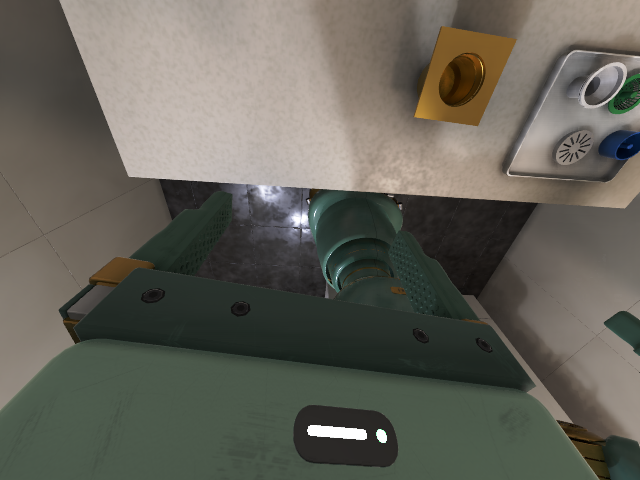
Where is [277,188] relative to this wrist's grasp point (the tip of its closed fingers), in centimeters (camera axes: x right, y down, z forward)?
(-23.4, -27.6, 109.8)

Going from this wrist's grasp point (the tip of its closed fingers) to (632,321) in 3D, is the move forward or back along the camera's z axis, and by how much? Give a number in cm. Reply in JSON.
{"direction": "forward", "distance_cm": 5.4}

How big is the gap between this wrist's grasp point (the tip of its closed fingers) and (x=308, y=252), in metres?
1.345

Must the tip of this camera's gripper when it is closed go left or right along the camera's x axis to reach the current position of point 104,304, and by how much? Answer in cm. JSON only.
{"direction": "left", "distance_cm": 4.5}

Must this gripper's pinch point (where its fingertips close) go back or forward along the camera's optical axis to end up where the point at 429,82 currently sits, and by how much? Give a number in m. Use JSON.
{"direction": "forward", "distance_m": 0.158}

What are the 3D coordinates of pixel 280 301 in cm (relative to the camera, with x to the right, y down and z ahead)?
(-1.1, 1.7, 6.2)

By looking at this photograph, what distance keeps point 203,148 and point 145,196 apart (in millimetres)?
960

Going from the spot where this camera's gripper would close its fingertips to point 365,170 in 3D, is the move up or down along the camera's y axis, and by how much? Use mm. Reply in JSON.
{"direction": "up", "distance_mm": 128}

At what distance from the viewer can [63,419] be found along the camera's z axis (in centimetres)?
3.3

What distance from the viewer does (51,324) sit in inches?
28.97

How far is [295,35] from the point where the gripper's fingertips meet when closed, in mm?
349

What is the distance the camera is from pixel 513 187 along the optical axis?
0.469 m

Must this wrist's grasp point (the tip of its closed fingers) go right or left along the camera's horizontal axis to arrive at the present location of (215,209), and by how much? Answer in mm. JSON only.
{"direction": "left", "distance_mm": 53}

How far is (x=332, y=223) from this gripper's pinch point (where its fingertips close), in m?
0.759

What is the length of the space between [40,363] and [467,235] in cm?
200.4

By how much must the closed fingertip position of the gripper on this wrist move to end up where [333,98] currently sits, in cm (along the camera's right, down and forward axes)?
(2.5, -22.9, 22.7)

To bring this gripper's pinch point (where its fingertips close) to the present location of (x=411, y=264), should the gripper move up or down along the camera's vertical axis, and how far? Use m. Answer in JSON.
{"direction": "down", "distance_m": 0.024}

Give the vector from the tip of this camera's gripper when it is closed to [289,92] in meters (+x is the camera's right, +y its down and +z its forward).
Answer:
(-0.048, -0.235, 0.222)

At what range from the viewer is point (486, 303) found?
5.428 feet

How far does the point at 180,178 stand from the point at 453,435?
53.3 centimetres
